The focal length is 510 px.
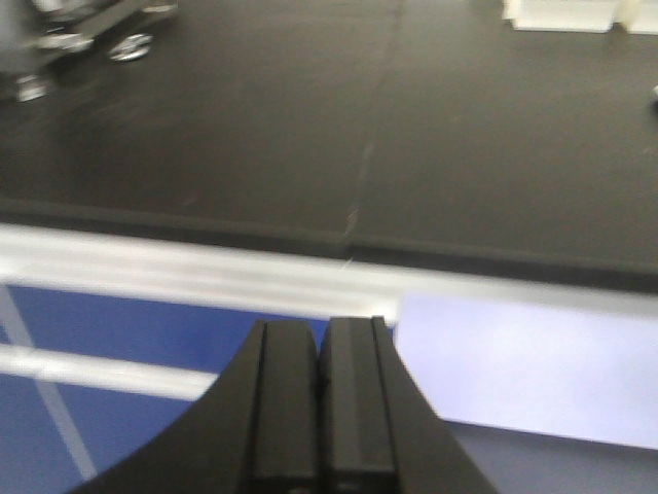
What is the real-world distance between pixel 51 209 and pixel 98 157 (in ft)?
0.25

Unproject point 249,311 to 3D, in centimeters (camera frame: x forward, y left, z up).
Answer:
(45.5, 6.1, -7.7)

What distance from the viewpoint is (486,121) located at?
20.15 inches

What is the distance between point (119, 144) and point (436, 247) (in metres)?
0.31

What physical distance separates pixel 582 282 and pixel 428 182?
13.6cm

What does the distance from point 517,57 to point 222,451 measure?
69.6 cm

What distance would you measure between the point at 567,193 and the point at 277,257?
0.770 ft

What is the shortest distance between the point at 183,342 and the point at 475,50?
1.713 feet

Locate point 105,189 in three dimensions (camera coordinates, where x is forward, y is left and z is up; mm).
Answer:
(423, 176, 29)

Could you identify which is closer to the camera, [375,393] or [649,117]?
[375,393]

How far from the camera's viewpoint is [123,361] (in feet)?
1.82

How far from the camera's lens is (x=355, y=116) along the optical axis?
20.66 inches

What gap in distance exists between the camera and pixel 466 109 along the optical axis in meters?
0.54

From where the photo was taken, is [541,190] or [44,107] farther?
[44,107]

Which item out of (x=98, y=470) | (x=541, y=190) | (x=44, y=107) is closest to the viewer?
(x=541, y=190)

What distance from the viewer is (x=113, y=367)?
1.850 feet

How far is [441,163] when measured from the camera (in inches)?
17.57

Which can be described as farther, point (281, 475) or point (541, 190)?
point (541, 190)

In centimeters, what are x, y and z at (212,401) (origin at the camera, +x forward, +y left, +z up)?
(8.4, 1.7, -2.9)

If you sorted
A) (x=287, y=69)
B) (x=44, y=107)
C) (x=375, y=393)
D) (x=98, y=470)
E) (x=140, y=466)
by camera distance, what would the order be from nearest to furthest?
1. (x=140, y=466)
2. (x=375, y=393)
3. (x=44, y=107)
4. (x=287, y=69)
5. (x=98, y=470)

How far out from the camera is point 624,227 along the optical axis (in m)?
0.37

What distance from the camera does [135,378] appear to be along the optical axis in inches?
22.28

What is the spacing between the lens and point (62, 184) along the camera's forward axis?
0.43 m
